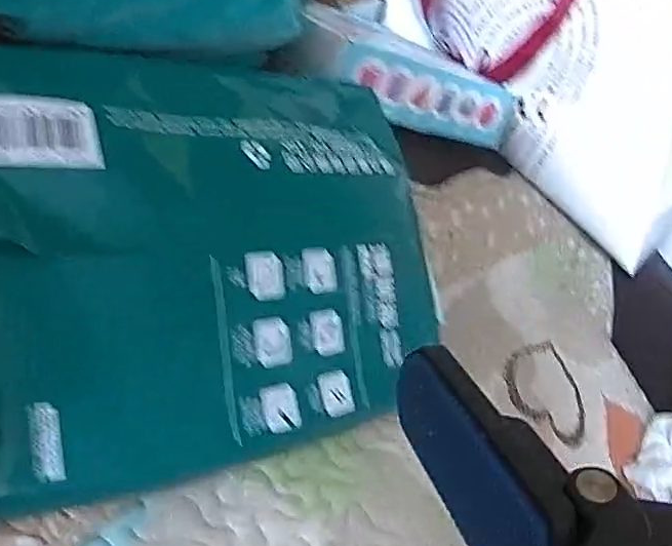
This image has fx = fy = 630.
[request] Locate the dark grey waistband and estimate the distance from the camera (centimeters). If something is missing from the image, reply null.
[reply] null
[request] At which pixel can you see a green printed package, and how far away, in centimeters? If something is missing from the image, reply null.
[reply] (144, 268), 26.9 cm
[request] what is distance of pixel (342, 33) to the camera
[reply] ~45.3 cm
